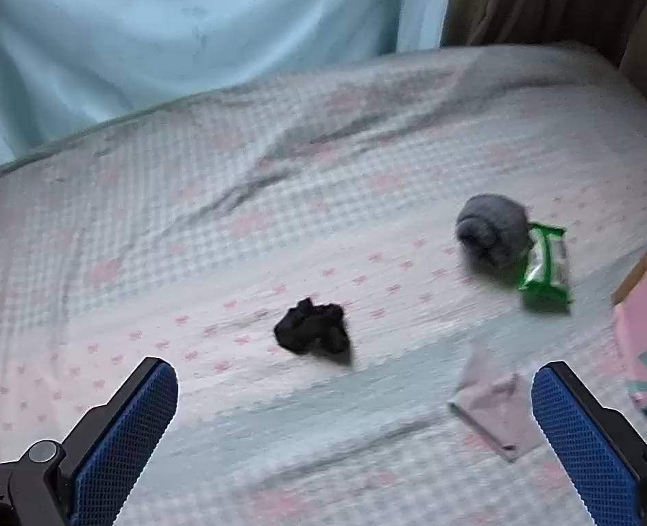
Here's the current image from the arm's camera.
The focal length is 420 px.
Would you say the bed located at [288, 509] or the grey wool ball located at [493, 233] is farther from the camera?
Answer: The grey wool ball
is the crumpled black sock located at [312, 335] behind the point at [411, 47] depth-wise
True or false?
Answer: False
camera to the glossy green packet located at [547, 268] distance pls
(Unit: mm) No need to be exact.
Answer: Around 463 mm
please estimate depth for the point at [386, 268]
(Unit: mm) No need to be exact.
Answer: Around 509 mm
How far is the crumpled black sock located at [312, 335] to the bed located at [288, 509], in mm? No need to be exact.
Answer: Around 181 mm
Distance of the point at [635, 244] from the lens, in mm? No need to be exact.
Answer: Around 515 mm
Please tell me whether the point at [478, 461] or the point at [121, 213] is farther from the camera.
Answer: The point at [121, 213]
